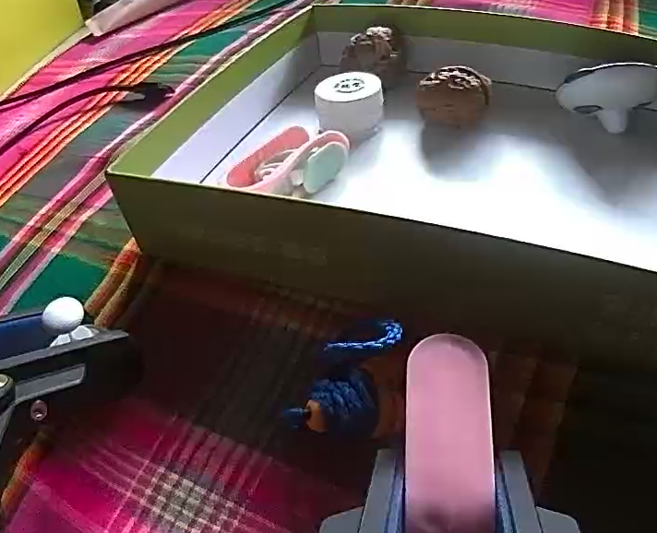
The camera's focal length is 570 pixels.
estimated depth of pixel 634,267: 11 cm
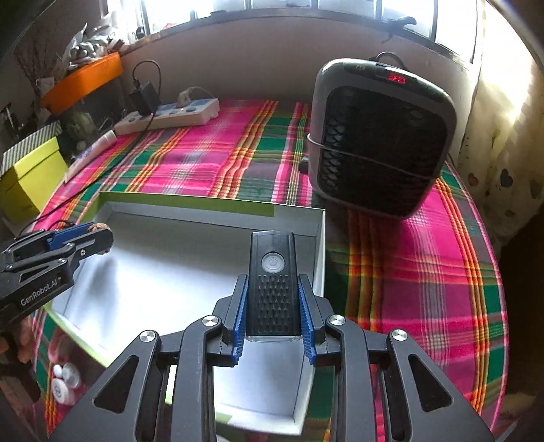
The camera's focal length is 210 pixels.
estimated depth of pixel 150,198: 17 cm
